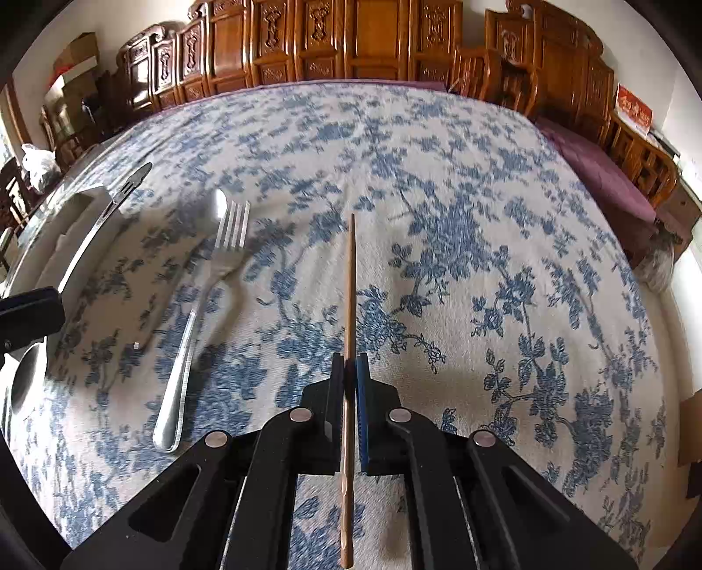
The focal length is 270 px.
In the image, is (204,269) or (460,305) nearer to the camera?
(460,305)

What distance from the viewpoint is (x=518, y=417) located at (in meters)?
0.116

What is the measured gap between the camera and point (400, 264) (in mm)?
173

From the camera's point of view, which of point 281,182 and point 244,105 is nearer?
point 281,182

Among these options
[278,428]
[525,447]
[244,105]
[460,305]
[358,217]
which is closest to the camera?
[278,428]

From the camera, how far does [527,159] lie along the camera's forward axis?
270 millimetres

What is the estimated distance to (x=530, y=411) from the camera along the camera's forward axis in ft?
0.382

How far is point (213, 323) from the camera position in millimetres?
152

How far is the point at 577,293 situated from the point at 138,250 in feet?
1.242

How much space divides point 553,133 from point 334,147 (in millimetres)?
851

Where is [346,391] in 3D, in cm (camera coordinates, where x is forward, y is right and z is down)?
(11.0, -0.1, 4.1)

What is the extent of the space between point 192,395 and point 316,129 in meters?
0.321

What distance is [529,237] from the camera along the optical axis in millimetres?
187

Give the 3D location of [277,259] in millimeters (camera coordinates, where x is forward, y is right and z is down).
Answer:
(177, -49, -25)

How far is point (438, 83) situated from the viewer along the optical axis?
0.795m

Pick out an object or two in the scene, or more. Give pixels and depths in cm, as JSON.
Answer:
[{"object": "thin brown chopstick", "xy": [350, 285], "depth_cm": 14.6}, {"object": "floral tabletop", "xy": [439, 197], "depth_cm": 21.2}]

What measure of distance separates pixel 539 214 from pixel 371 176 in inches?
6.54

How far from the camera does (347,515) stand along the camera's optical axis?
3.50 inches
